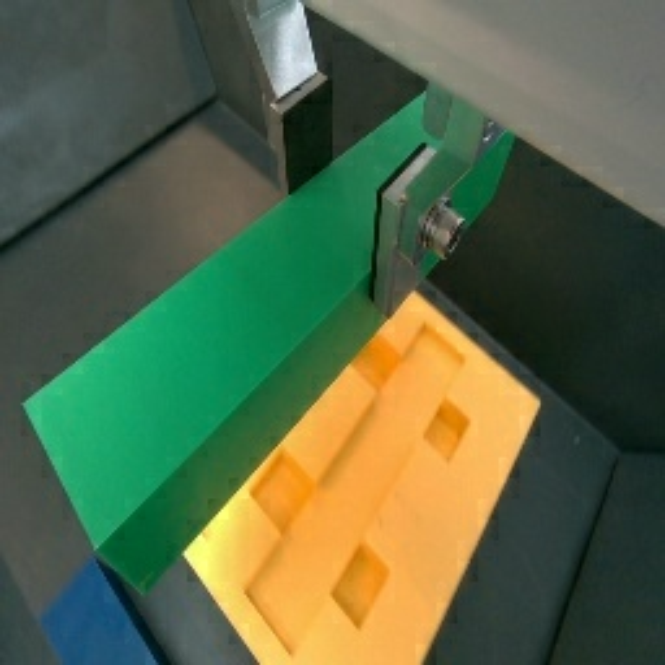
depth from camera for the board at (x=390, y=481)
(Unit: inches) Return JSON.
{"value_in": 11.2}
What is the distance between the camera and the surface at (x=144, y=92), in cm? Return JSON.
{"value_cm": 46.5}
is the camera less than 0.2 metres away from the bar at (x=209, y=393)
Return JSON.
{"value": true}
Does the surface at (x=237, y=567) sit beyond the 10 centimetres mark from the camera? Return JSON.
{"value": true}
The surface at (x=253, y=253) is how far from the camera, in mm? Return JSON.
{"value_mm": 126}
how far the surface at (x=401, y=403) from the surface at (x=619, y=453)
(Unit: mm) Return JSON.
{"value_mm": 206}
